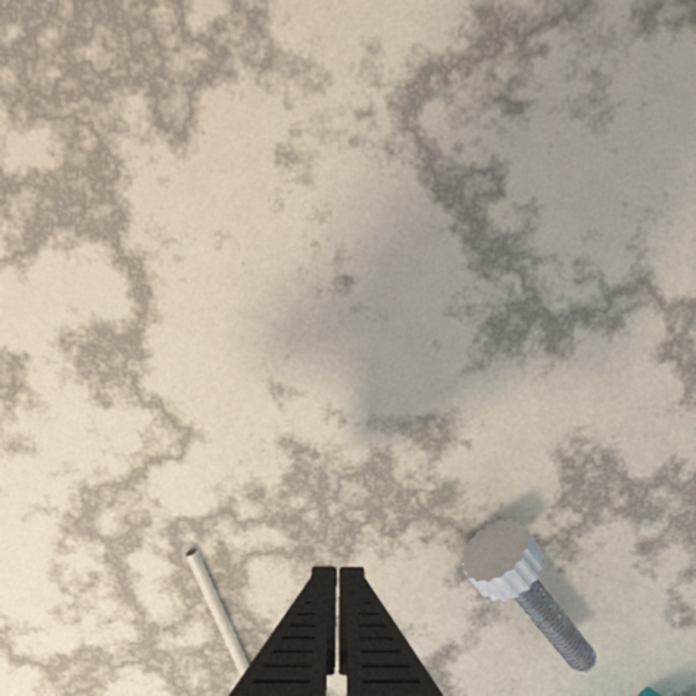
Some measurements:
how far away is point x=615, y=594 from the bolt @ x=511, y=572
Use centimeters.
7.1 centimeters
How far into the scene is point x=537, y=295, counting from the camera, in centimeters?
18.7 centimeters
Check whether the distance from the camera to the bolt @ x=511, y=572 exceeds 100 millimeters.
Yes
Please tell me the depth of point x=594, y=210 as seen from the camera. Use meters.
0.180 meters
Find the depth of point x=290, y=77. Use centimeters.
16.8 centimeters
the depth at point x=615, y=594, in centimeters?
22.0 centimeters
